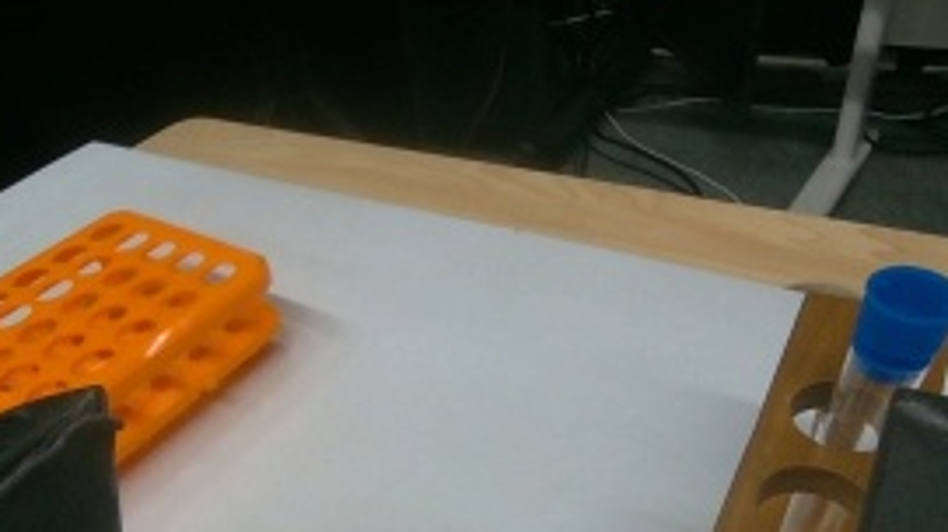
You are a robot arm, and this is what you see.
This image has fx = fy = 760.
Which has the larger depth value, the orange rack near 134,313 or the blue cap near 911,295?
orange rack
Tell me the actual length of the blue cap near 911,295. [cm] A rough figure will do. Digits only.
2
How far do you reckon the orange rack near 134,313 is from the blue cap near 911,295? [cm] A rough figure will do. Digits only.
28
